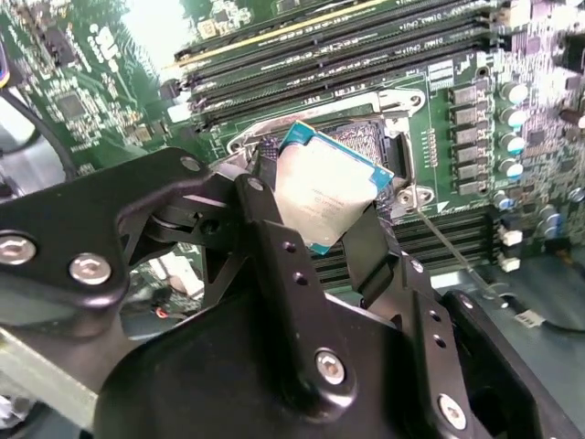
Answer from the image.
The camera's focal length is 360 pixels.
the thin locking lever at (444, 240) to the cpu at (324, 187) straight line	10.6 centimetres
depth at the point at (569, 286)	20.4 centimetres
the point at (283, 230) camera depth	9.1 centimetres
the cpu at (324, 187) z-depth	14.5 centimetres
